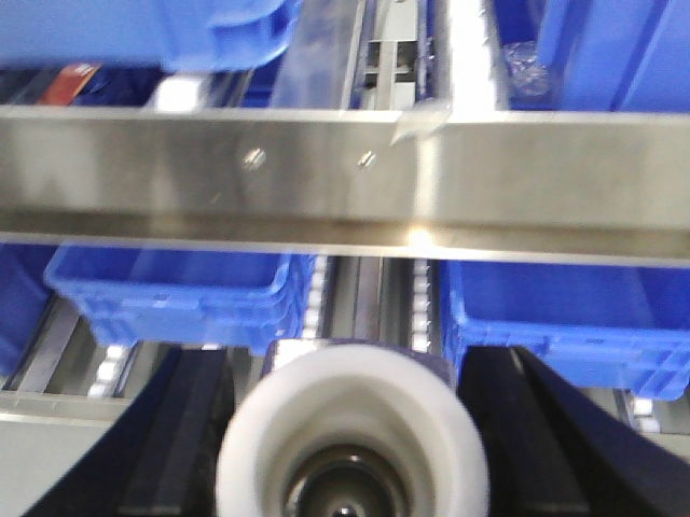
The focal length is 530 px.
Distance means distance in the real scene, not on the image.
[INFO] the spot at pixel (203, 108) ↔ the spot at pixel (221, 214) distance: 6.2 centimeters
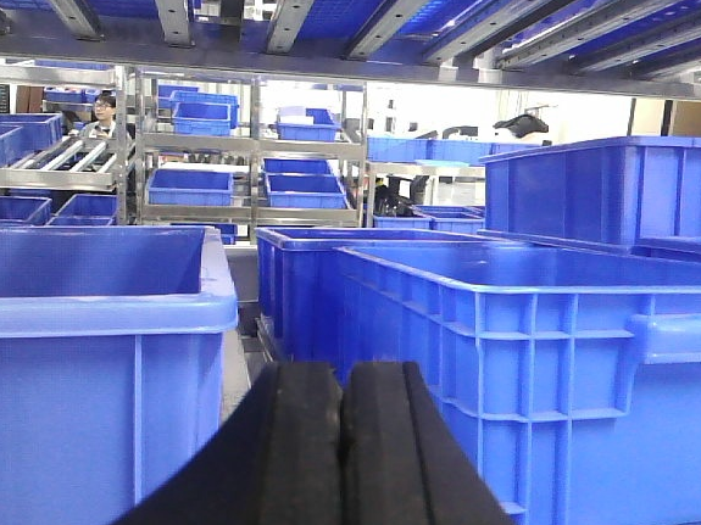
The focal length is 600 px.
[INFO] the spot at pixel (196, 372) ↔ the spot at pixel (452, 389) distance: 17.1 centimeters
